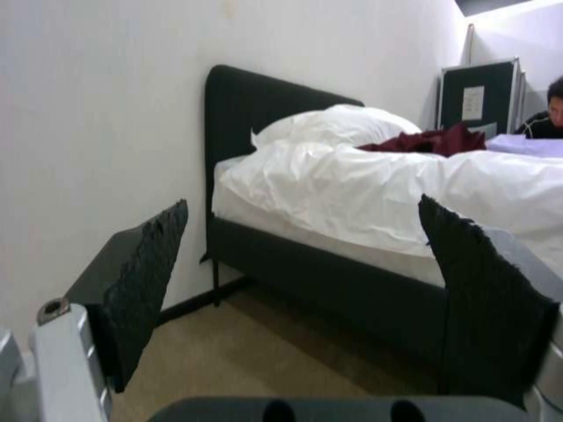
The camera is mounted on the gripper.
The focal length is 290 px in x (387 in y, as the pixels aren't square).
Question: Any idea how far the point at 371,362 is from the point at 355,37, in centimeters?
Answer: Roughly 178 centimeters in a straight line.

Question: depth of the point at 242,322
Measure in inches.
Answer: Roughly 49 inches.

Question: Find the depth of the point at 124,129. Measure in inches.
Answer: The point at 124,129 sits about 41 inches away.

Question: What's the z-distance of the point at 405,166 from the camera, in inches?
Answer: The camera is 29 inches from the point at 405,166.

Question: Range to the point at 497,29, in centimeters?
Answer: Maybe 434 centimeters.

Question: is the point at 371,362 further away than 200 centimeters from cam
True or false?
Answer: False

